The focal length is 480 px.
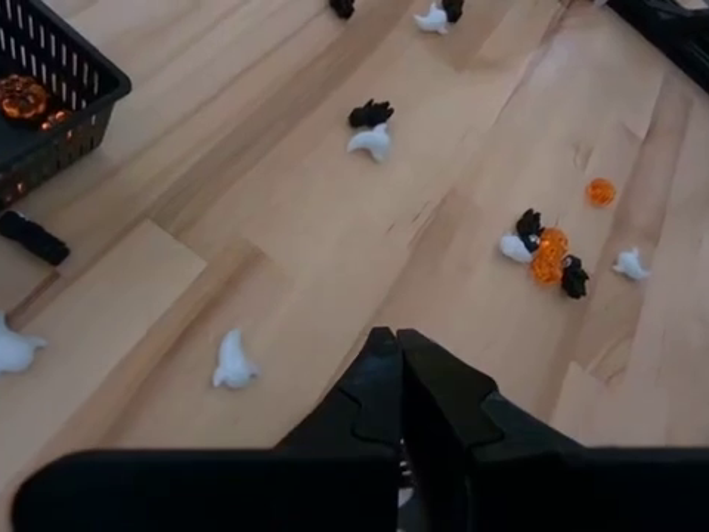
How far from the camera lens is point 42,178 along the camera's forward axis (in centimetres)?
23.9

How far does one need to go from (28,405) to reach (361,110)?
0.259m

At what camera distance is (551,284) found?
352 millimetres

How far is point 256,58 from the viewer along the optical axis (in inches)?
12.99

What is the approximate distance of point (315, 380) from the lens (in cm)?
26.3

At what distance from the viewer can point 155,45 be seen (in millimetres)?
305

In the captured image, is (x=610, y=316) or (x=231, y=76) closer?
(x=231, y=76)

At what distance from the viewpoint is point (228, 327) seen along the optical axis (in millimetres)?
257

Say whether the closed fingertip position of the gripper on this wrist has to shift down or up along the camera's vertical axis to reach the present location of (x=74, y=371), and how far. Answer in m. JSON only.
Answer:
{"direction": "down", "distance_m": 0.029}

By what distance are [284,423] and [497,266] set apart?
0.604ft

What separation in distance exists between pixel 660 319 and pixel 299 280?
30.1cm

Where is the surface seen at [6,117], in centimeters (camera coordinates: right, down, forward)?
(-18.2, -7.8, 25.1)

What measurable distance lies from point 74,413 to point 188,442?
0.052 metres

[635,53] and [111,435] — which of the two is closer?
[111,435]

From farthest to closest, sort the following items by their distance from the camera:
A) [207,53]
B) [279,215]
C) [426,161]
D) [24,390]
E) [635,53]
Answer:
[635,53] → [426,161] → [207,53] → [279,215] → [24,390]

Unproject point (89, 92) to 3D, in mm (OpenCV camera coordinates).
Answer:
(-136, -89, 247)

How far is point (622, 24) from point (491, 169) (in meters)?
0.329

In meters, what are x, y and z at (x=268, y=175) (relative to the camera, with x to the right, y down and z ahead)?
(-0.054, -0.057, 0.300)

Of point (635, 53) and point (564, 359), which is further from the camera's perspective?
point (635, 53)

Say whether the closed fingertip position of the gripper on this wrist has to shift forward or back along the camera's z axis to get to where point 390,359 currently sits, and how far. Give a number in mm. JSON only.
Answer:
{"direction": "back", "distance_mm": 23}

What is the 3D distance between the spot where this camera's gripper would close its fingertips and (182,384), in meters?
0.167

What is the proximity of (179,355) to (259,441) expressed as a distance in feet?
0.195

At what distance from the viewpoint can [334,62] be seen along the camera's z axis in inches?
13.98

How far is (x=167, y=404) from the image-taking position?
233 millimetres

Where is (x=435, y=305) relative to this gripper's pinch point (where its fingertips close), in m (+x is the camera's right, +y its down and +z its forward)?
(0.040, 0.005, 0.200)

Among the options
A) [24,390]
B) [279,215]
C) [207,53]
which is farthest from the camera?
[207,53]

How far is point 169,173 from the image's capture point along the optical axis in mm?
277
